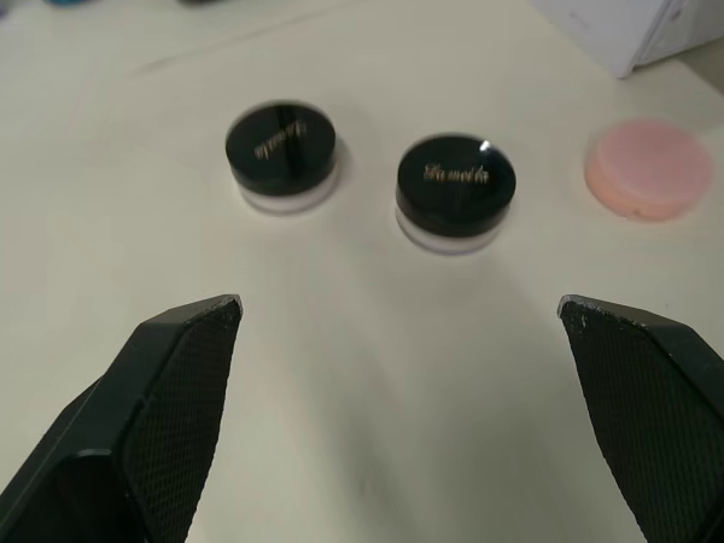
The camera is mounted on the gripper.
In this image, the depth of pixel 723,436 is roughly 0.058 meters.
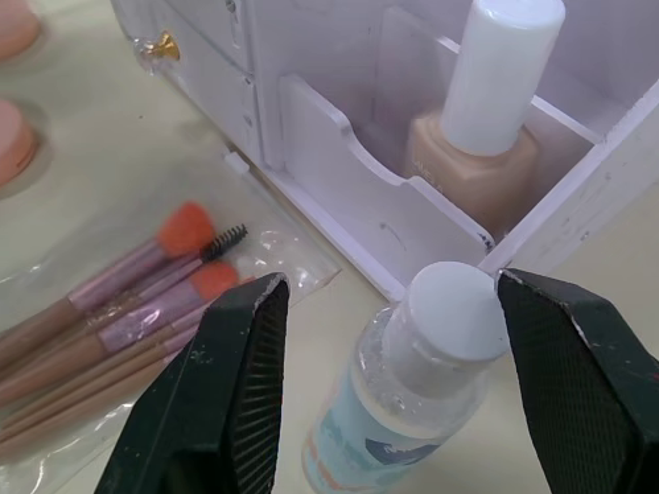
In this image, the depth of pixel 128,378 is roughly 0.189 meters.
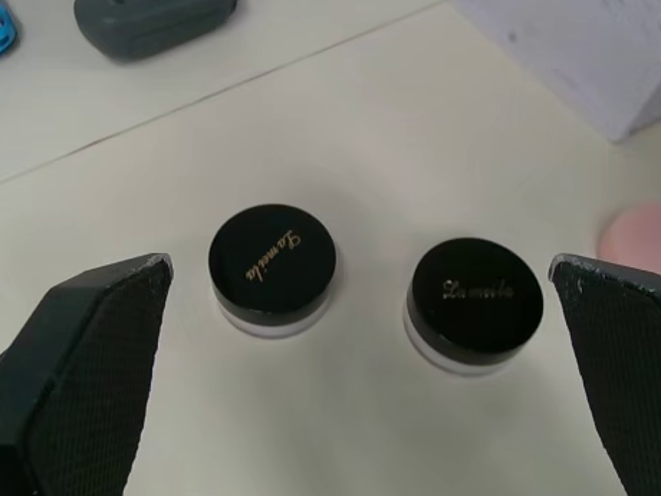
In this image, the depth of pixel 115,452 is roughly 0.074 meters.
